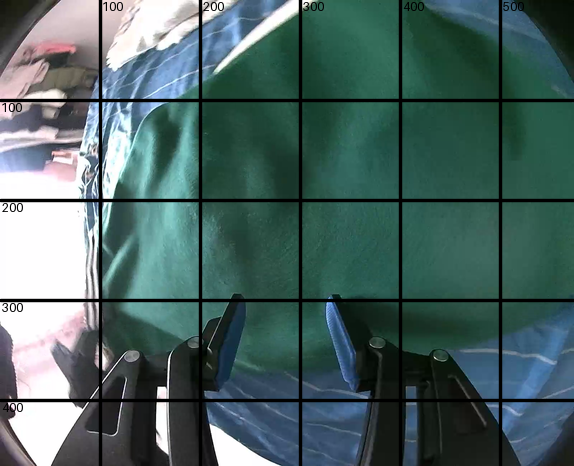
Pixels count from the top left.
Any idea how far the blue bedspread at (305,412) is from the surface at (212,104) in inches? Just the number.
9
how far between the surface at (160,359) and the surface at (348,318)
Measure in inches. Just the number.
3
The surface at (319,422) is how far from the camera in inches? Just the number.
5
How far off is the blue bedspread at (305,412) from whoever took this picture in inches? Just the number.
5
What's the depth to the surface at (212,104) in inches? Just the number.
5
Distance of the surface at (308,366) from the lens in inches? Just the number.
5
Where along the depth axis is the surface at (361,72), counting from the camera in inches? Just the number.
3
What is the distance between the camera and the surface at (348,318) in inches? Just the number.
4
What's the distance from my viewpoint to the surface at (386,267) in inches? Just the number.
4
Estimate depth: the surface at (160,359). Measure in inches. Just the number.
3
